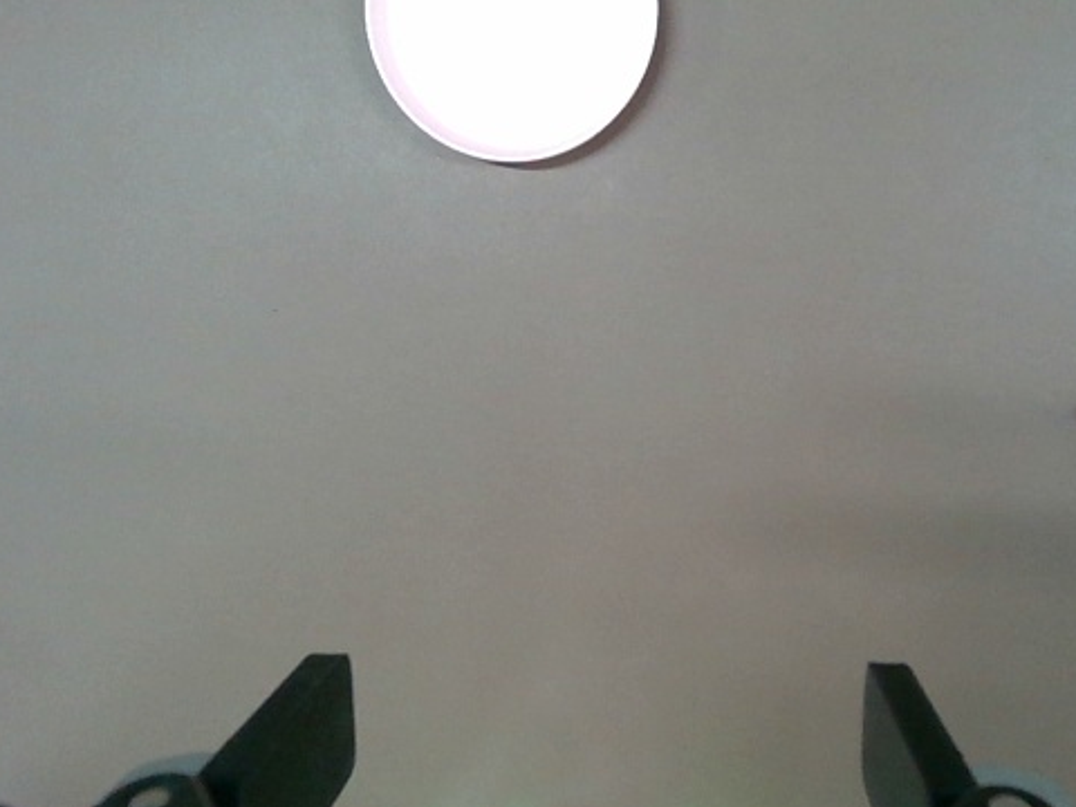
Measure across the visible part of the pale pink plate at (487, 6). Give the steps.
Actual size ≈ 20.1 cm
Opposite edges: (366, 6), (657, 6)
Size in pixels = 657 - 366 = 291 px
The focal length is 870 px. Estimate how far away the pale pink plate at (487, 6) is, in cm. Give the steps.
Depth = focal length * actual size / size in pixels = 870 * 20.1 / 291 = 60.1 cm
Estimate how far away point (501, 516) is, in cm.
66.6
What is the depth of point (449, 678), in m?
0.690
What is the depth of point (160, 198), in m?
0.640
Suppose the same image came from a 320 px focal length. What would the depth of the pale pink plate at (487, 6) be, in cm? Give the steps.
Depth = focal length * actual size / size in pixels = 320 * 20.1 / 291 = 22.1 cm
